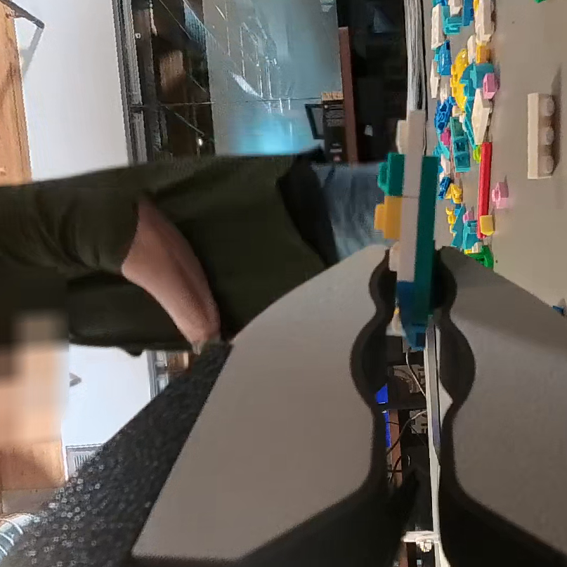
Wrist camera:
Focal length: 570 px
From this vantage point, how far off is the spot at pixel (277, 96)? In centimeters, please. 413.8 cm.
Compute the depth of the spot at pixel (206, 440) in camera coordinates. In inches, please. 3.2 in.
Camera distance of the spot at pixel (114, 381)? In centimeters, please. 433.3 cm.
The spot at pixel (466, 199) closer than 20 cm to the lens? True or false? False.
